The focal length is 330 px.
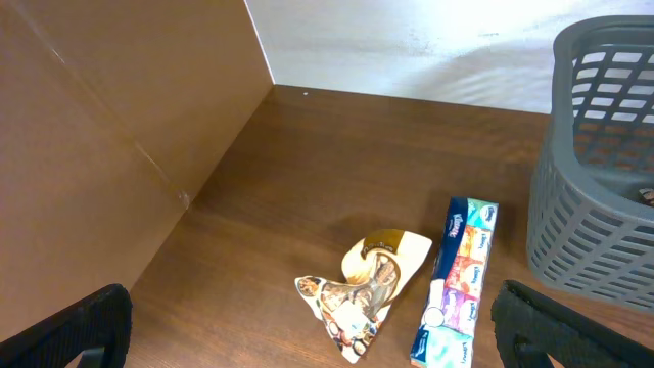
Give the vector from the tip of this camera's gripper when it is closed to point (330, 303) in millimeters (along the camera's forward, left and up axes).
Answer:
(397, -4, -141)

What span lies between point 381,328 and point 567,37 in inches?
18.25

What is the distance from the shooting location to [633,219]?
0.259 meters

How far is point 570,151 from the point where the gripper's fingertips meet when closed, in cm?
31.1

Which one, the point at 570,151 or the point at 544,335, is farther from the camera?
the point at 570,151

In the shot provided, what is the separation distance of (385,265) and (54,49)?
0.549 m

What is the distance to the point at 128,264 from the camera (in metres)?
0.599

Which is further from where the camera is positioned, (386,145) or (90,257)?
(386,145)

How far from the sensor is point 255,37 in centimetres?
81.5

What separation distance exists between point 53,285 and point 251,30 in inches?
25.51

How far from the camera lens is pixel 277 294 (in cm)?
56.5

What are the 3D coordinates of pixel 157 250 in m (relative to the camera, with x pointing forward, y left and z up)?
(0.659, 0.340, -0.132)

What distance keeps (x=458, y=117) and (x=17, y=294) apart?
2.689 feet

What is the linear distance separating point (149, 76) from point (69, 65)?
12.8 centimetres

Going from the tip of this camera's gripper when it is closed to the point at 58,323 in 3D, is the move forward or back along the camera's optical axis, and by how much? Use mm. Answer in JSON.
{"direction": "back", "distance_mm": 31}

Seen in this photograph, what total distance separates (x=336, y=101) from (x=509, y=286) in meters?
0.783

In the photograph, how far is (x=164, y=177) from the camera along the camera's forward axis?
0.637 m

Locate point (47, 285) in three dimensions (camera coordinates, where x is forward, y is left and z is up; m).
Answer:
(0.479, 0.410, -0.147)

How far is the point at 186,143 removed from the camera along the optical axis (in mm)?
676

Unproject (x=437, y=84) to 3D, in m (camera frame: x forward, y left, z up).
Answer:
(0.736, -0.244, 0.224)

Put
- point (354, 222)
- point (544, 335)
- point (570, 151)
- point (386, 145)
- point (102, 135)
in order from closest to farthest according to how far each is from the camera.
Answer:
point (544, 335) → point (570, 151) → point (102, 135) → point (354, 222) → point (386, 145)

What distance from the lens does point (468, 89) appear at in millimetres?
717

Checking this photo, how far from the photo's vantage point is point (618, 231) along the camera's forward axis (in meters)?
0.298

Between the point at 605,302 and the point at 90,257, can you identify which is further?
the point at 90,257

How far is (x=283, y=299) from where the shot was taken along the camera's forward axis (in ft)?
1.831

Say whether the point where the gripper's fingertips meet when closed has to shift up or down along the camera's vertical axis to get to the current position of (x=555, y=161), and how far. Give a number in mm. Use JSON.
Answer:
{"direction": "up", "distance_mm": 56}

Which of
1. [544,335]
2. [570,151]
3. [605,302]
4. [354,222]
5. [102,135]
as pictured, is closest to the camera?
[544,335]
